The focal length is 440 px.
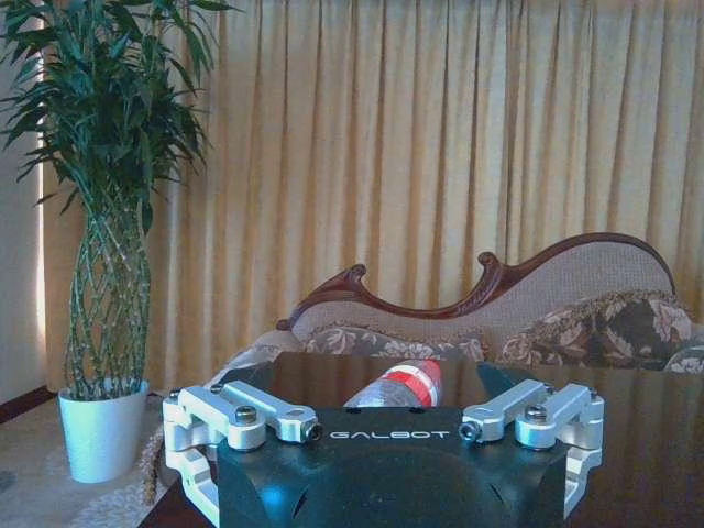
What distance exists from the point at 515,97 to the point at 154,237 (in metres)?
2.12

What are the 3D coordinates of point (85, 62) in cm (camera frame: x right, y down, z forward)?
(-99.3, -76.5, 158.0)

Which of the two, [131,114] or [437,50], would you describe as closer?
[131,114]

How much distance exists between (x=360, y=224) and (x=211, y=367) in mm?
1153

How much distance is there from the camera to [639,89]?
7.640 feet

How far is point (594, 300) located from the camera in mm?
1609

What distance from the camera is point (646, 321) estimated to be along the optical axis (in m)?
1.55

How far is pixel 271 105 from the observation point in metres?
2.36

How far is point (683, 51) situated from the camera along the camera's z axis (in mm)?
2315

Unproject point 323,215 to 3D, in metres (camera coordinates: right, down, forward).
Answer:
(-0.169, -0.300, 2.388)

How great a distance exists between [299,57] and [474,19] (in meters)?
0.96

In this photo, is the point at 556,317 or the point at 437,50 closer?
the point at 556,317

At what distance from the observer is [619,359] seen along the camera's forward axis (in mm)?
1543

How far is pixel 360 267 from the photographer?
1878 millimetres

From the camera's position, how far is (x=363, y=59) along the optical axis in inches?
91.80

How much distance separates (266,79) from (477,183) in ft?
4.19

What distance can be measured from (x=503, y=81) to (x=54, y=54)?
6.669 ft

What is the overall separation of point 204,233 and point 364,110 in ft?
3.65

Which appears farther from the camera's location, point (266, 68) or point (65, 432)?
point (266, 68)

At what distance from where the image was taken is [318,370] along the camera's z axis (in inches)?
24.77

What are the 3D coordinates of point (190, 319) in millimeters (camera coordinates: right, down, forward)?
(-922, 282, 2430)
